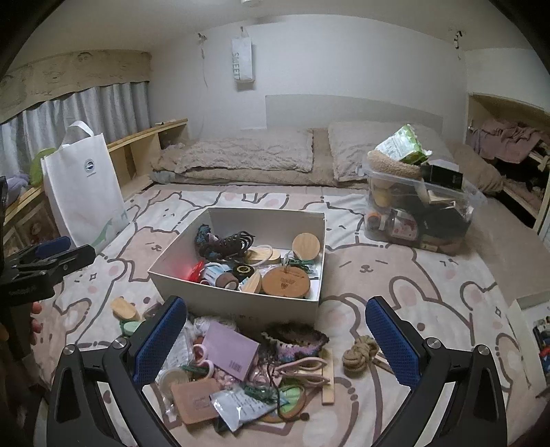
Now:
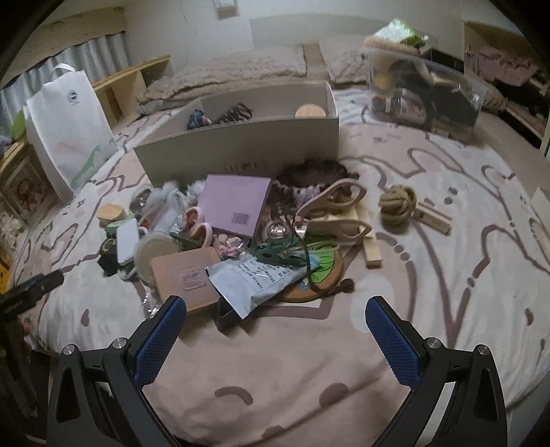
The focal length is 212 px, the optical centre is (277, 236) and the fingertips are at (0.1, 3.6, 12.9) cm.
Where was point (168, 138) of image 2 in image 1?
[180, 280]
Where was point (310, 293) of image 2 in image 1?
[278, 419]
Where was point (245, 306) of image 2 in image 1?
[234, 424]
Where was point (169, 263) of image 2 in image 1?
[183, 389]
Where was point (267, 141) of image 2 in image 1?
[260, 307]
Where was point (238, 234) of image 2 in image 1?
[233, 376]
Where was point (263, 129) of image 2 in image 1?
[257, 300]
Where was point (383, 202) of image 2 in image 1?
[344, 359]
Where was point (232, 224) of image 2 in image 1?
[229, 368]
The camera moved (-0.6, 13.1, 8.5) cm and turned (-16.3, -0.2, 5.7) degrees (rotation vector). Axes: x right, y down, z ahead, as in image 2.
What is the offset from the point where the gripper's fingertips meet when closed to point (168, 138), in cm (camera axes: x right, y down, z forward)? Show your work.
In image 1: (180, 280)
Lens distortion: too large to triangulate
Estimated depth ≈ 24.0 cm
Right of the camera ≈ -14.9 cm
Down from the camera ≈ -13.4 cm
Offset = (right, down, depth) - fingertips = (-14.9, -13.4, 24.0) - (0.1, 3.6, 12.9) = (-15.0, -17.0, 11.1) cm
Is that point where the fingertips would close? no
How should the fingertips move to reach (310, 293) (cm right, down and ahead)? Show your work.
In image 1: (278, 419)
Lens distortion: too large to triangulate
Estimated depth ≈ 19.3 cm
Right of the camera ≈ 3.2 cm
Down from the camera ≈ 5.4 cm
Offset = (right, down, depth) - fingertips = (3.2, 5.4, 19.3) - (0.1, 3.6, 12.9) = (3.1, 1.8, 6.4) cm
Is that point where the fingertips would close? no
